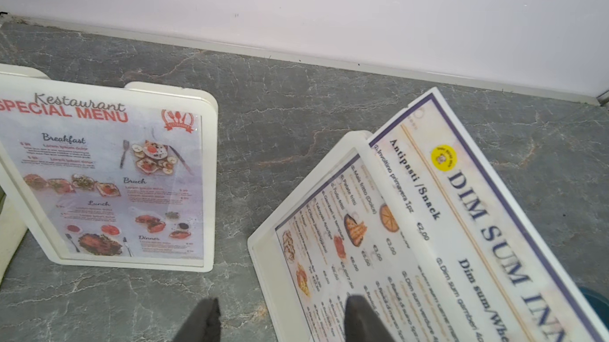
forward gap from the fingertips along the approach axis to the DIM SUM INN menu seen at [491, 251]	4.3 centimeters
sideways offset of the DIM SUM INN menu seen at [491, 251] from fingertips	Right by 10.3 centimeters
